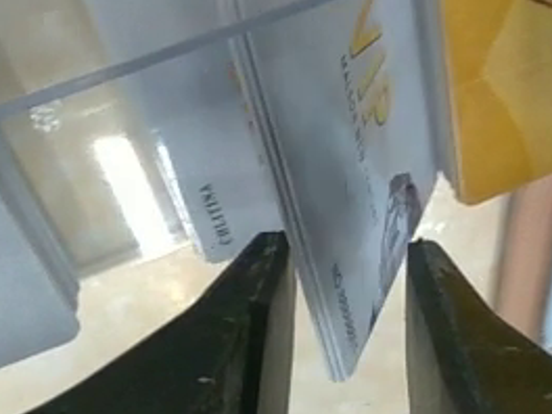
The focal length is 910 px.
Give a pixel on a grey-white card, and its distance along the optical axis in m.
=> (331, 118), 0.135 metres
